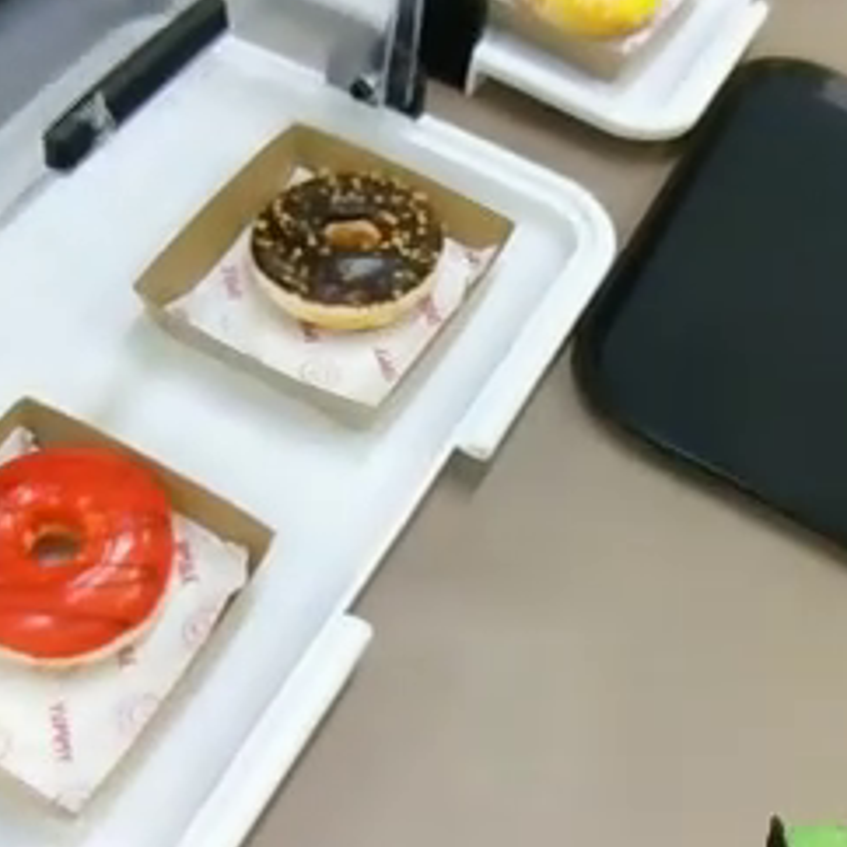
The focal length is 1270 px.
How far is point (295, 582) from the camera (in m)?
0.520
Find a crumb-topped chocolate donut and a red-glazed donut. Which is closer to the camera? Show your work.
Crumb-topped chocolate donut: pixel (351, 239), depth ≈ 59.7 cm
Red-glazed donut: pixel (61, 537), depth ≈ 49.8 cm
Depths: 49.8 < 59.7
Closer to the camera: red-glazed donut
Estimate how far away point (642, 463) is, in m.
0.576
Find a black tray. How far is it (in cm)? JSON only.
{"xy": [841, 320], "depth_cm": 63.9}
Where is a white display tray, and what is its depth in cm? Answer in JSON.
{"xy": [40, 316], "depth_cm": 59.2}
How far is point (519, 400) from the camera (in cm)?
56.1
